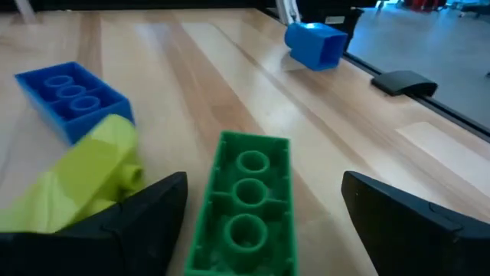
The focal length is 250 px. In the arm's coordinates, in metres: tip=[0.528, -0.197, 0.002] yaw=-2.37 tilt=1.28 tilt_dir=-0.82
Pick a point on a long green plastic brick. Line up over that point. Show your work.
Long green plastic brick: pixel (254, 165)
Going straight down, the gripper lands at: (269, 183)
Gap right in the picture ≈ -0.008 m
Gap up in the picture ≈ -0.002 m
Picture right, in the arm's axes = (cos(yaw), sin(yaw)) = (cos(-2.37), sin(-2.37)) = (-0.717, -0.697)
Picture up, in the arm's axes = (-sin(yaw), cos(yaw)) = (0.697, -0.717)
Move = gap right * picture right + gap up * picture up = -0.008 * (-0.717, -0.697) + (-0.002) * (0.697, -0.717) = (0.004, 0.007) m
Goal = tip + move = (0.528, -0.197) + (0.004, 0.007) = (0.532, -0.190) m
Distance to move = sqrt(0.004^2 + 0.007^2) = 0.008 m
Already lined up (within 0.02 m)? 0.008 < 0.02, so yes
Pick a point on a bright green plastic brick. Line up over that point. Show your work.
Bright green plastic brick: pixel (94, 177)
Going straight down, the gripper lands at: (269, 183)
Gap right in the picture ≈ -0.059 m
Gap up in the picture ≈ -0.022 m, ignoring height (the point only appears above the landing spot because of the viewpoint)
Picture right, in the arm's axes = (cos(yaw), sin(yaw)) = (cos(-2.37), sin(-2.37)) = (-0.717, -0.697)
Picture up, in the arm's axes = (-sin(yaw), cos(yaw)) = (0.697, -0.717)
Move = gap right * picture right + gap up * picture up = -0.059 * (-0.717, -0.697) + (-0.022) * (0.697, -0.717) = (0.027, 0.057) m
Goal = tip + move = (0.528, -0.197) + (0.027, 0.057) = (0.555, -0.140) m
Distance to move = sqrt(0.027^2 + 0.057^2) = 0.063 m
Already lined up (within 0.02 m)? 0.063 >= 0.02, so no
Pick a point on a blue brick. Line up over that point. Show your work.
Blue brick: pixel (315, 41)
Going straight down, the gripper lands at: (269, 183)
Gap right in the picture ≈ 0.049 m
Gap up in the picture ≈ 0.151 m
Picture right, in the arm's axes = (cos(yaw), sin(yaw)) = (cos(-2.37), sin(-2.37)) = (-0.717, -0.697)
Picture up, in the arm's axes = (-sin(yaw), cos(yaw)) = (0.697, -0.717)
Move = gap right * picture right + gap up * picture up = 0.049 * (-0.717, -0.697) + 0.151 * (0.697, -0.717) = (0.070, -0.142) m
Goal = tip + move = (0.528, -0.197) + (0.070, -0.142) = (0.598, -0.339) m
Distance to move = sqrt(0.070^2 + (-0.142)^2) = 0.158 m
Already lined up (within 0.02 m)? 0.158 >= 0.02, so no
